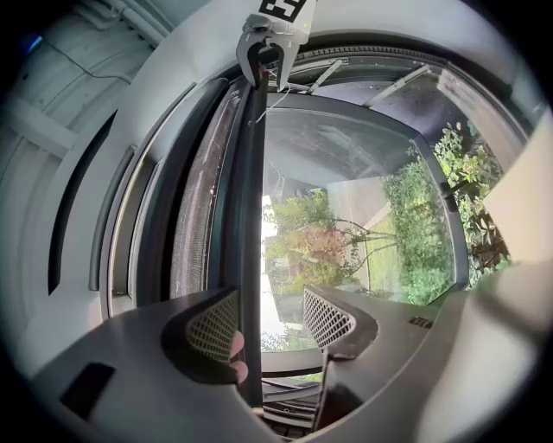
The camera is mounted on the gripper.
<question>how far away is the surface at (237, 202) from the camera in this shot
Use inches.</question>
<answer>4.9 inches</answer>
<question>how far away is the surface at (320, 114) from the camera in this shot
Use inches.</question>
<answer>14.6 inches</answer>
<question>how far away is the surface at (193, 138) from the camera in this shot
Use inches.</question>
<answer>7.0 inches</answer>
